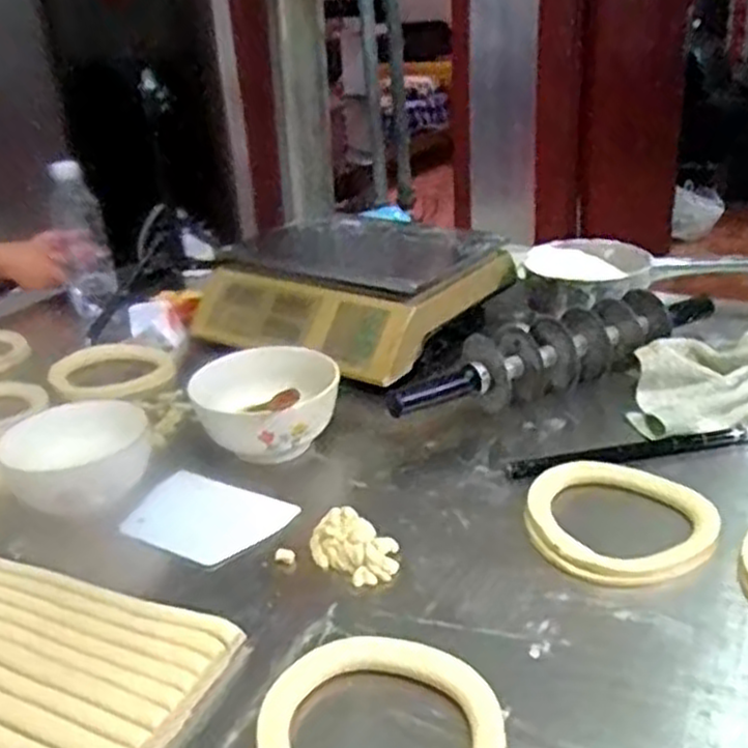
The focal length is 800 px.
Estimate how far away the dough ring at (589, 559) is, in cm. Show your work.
Edge pixels: (525, 507), (716, 545)
Physical size ≈ 16.5 cm
Size in pixels = √((716 − 525)² + (545 − 507)²) = 195 px
Distance from the camera = focal length × physical size / size in pixels = 800 × 16.5 / 195 = 67.7 cm
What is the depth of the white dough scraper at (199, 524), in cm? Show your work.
Edge pixels: (120, 531), (300, 508)
Physical size ≈ 16.4 cm
Size in pixels = √((300 − 120)² + (531 − 508)²) = 181 px
Distance from the camera = focal length × physical size / size in pixels = 800 × 16.4 / 181 = 72.5 cm
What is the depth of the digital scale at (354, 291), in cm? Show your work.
Edge pixels: (225, 247), (510, 285)
Physical size ≈ 39.2 cm
Size in pixels = √((510 − 225)² + (285 − 247)²) = 288 px
Distance from the camera = focal length × physical size / size in pixels = 800 × 39.2 / 288 = 108.9 cm
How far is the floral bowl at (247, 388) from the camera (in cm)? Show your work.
Edge pixels: (186, 391), (338, 391)
Physical size ≈ 15.4 cm
Size in pixels = 338 − 186 = 152 px
Distance from the camera = focal length × physical size / size in pixels = 800 × 15.4 / 152 = 81.1 cm
